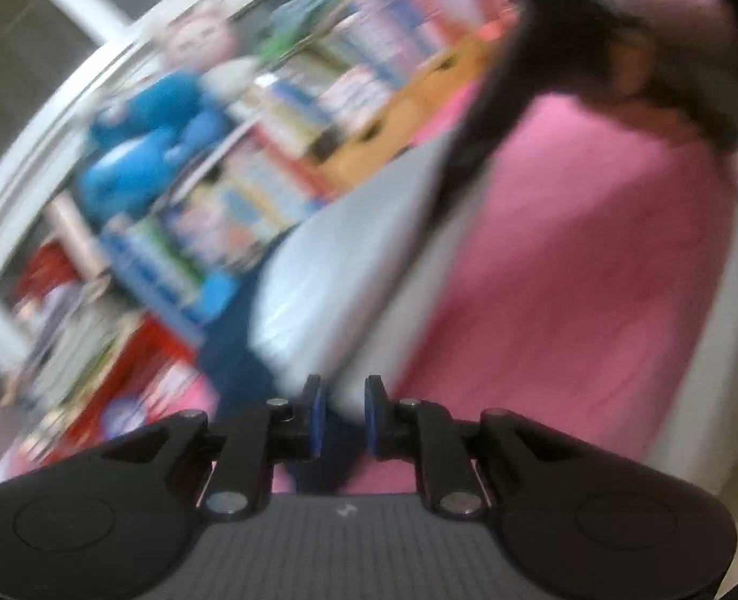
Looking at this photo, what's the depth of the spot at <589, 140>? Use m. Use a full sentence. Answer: The spot at <589, 140> lies at roughly 0.225 metres from the camera.
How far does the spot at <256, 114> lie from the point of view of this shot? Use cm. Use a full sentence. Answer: In camera coordinates, the spot at <256, 114> has a depth of 65.4 centimetres.
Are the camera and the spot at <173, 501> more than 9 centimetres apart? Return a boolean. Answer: False
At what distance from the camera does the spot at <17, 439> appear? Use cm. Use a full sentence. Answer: Measured from the camera, the spot at <17, 439> is 48.0 centimetres away.
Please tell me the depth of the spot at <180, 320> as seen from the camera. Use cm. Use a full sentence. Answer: The camera is separated from the spot at <180, 320> by 59.3 centimetres.
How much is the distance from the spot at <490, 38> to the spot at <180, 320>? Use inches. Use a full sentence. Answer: The spot at <180, 320> lies at a distance from the spot at <490, 38> of about 30.9 inches.
